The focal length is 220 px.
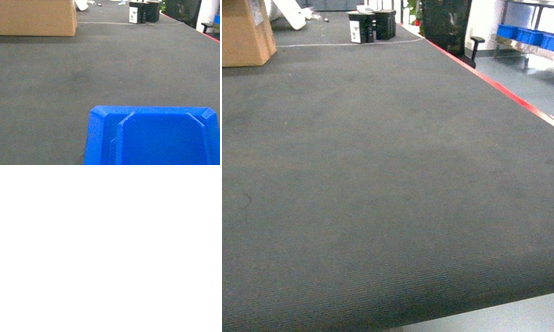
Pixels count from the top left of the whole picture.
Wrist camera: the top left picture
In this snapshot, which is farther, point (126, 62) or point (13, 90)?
point (126, 62)

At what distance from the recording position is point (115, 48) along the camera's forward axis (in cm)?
96.8

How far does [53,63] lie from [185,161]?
762mm

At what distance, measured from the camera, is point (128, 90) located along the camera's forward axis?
607 millimetres

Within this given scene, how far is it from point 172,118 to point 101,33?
116.5cm

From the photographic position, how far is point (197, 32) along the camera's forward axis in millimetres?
1325

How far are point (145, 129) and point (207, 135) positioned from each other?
0.02 meters

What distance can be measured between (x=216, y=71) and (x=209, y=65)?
2.22 inches

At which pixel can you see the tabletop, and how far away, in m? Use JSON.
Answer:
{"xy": [35, 104], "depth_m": 0.535}

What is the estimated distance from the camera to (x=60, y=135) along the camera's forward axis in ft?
1.40

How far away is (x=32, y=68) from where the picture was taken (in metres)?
0.74

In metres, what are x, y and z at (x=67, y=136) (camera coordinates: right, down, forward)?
(-0.085, 0.108, 0.425)

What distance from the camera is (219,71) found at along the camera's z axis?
76.0cm

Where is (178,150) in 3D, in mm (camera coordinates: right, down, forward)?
(21, 21, 63)

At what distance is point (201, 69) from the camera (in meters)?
0.77

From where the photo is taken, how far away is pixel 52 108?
0.52 m

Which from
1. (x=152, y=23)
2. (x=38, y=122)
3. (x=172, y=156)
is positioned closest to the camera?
(x=172, y=156)

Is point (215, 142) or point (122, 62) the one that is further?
point (122, 62)
